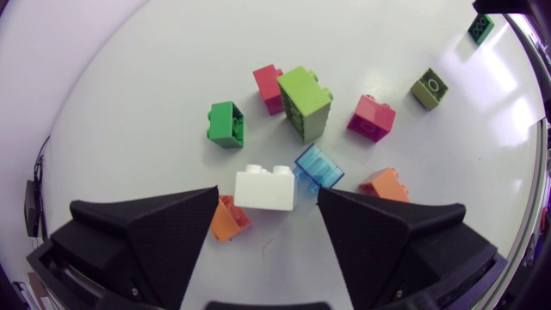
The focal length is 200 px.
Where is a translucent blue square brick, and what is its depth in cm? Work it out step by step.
Position in the image: (316, 169)
Edges: (308, 179), (329, 158)
Span in pixels = √((329 − 308)² + (179 − 158)²) = 30 px
Physical span ≈ 2.0 cm
Distance = focal length × physical span ÷ span in pixels = 200 × 2.0 ÷ 30 = 13.3 cm
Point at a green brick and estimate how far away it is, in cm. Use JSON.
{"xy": [225, 132], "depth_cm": 14.7}
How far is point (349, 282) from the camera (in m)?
0.068
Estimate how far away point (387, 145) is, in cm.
14.9
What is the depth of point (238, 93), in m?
0.191
